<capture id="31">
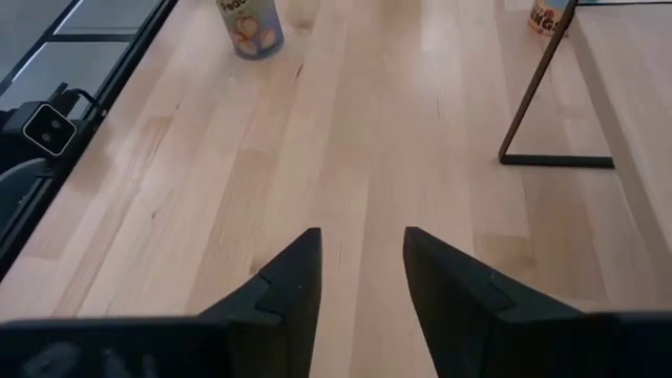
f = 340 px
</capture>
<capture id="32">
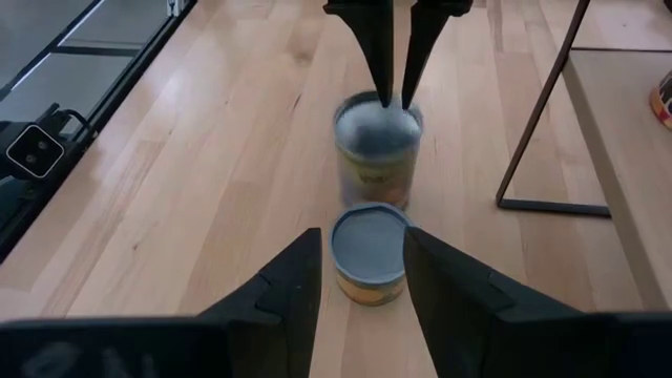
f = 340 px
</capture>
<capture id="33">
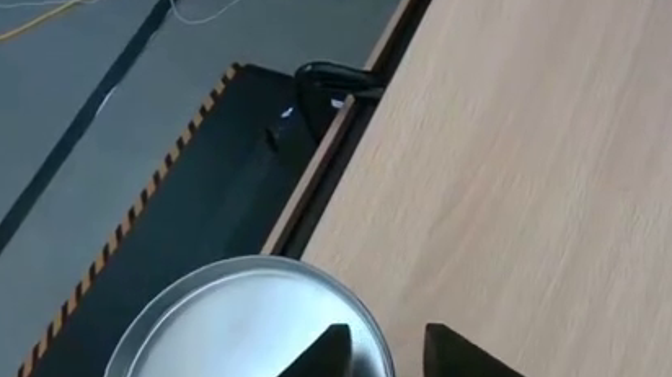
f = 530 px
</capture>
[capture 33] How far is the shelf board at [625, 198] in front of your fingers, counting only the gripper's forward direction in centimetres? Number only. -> 10.6
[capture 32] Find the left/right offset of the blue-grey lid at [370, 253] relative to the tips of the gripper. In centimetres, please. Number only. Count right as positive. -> 1.5
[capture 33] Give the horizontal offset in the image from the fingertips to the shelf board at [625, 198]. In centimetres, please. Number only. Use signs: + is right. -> 10.4
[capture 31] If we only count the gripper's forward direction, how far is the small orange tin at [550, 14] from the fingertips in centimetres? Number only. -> 34.2
